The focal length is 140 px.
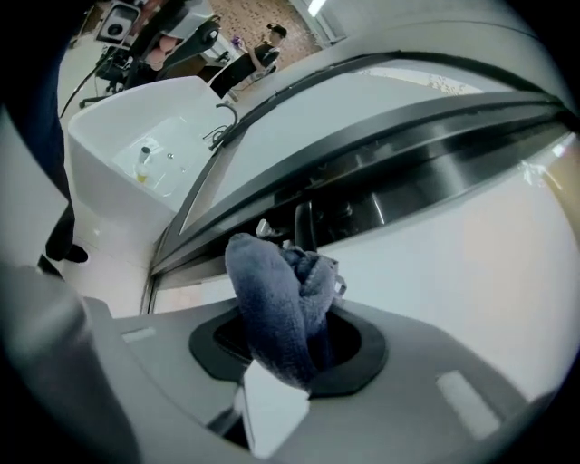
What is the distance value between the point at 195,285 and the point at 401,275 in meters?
0.481

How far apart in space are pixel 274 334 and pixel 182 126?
1782mm

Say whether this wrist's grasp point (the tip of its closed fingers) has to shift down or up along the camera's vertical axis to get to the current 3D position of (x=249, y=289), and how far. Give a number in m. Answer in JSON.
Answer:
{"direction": "up", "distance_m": 0.020}

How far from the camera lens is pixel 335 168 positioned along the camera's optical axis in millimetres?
192

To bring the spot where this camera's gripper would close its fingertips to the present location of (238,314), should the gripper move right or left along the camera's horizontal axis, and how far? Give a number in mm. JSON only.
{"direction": "left", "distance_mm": 22}

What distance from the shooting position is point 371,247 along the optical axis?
159 mm

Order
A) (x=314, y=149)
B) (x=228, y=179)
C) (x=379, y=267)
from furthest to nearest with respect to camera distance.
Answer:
(x=228, y=179) → (x=314, y=149) → (x=379, y=267)

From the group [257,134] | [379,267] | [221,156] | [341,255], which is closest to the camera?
[379,267]

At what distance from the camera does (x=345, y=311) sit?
0.240ft

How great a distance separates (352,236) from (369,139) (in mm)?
155

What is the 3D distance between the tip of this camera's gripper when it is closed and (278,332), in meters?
0.044

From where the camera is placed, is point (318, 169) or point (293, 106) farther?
point (293, 106)

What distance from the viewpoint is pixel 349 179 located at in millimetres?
181

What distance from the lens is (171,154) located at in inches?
34.86

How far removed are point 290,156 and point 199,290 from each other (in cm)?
40.9

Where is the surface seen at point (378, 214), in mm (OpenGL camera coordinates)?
(116, 19, -161)

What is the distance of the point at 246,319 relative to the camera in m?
0.068

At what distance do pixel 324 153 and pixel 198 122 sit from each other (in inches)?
64.79

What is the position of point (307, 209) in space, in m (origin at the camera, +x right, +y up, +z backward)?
(0.020, 0.021, -0.150)

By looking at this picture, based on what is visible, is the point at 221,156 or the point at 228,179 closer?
the point at 228,179

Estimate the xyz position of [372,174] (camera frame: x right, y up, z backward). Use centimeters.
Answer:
(11.7, 7.7, -17.1)

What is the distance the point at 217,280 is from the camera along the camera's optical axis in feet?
0.967

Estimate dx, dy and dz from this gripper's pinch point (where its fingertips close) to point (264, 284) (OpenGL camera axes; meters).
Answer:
(-0.007, 0.023, 0.038)

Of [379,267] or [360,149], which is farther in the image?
[360,149]

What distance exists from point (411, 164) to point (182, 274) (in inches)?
26.90

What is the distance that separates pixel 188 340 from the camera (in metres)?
0.041

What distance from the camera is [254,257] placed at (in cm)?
7.7
